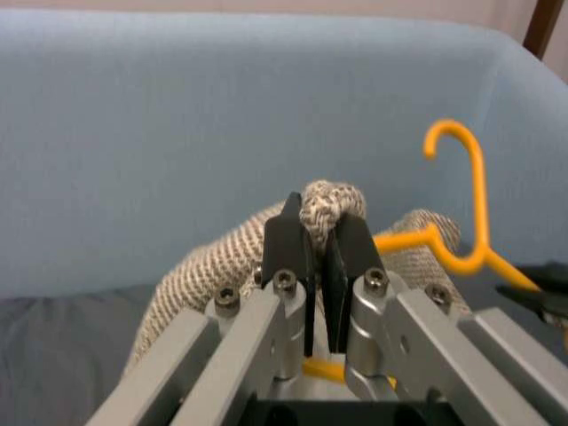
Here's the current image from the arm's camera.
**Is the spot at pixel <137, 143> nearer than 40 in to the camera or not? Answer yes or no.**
yes

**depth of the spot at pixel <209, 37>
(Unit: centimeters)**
49 cm

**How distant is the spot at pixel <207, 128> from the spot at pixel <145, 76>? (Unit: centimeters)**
12 cm

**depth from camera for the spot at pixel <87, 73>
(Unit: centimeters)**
45 cm

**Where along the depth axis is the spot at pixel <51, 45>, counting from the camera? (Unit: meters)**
0.43 m

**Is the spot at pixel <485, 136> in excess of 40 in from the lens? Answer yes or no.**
no

